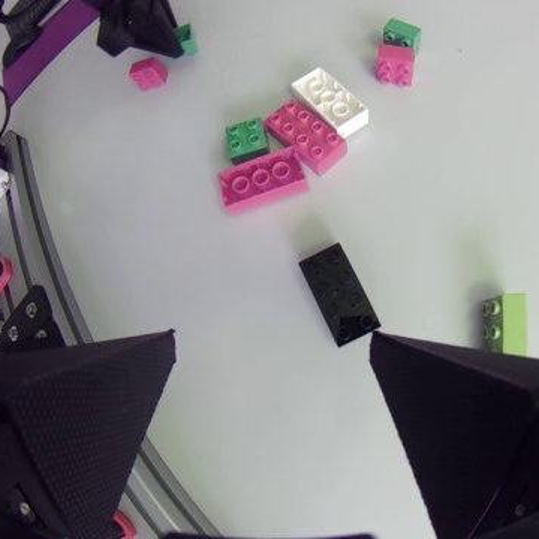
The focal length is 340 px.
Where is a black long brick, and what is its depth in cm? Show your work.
Location: (337, 291)
Opposite edges: (317, 252), (360, 338)
Apparent size = sqrt((360 - 317)^2 + (338 - 252)^2) = 96 px
Physical size ≈ 6.4 cm
Depth = focal length * physical size / apparent size = 340 * 6.4 / 96 = 22.7 cm
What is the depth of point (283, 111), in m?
0.26
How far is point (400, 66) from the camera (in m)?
0.24
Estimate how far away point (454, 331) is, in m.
0.21
